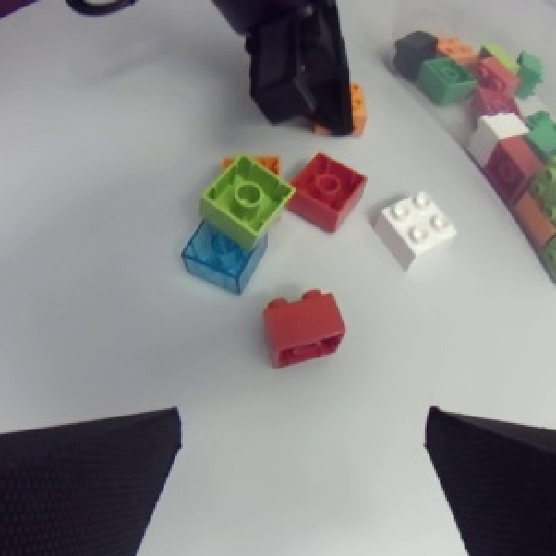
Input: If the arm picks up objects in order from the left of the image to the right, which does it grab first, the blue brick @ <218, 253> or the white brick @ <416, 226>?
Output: the blue brick
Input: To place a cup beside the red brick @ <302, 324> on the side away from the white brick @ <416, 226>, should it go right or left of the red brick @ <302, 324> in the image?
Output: left
